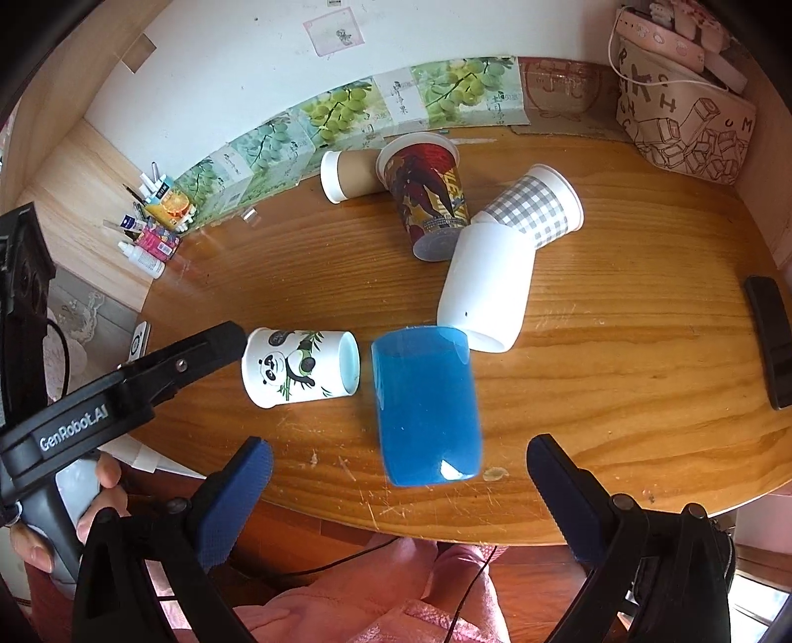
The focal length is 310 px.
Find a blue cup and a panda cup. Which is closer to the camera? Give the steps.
Blue cup: pixel (427, 411), depth: about 17.9 cm
Panda cup: pixel (287, 367), depth: about 22.5 cm
Depths: 17.9 < 22.5
Closer: blue cup
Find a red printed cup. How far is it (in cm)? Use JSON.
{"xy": [416, 166], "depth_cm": 24.1}
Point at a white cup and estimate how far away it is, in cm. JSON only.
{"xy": [488, 282], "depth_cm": 20.3}
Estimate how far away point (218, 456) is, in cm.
29.2
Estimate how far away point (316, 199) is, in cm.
38.8
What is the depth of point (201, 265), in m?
0.441
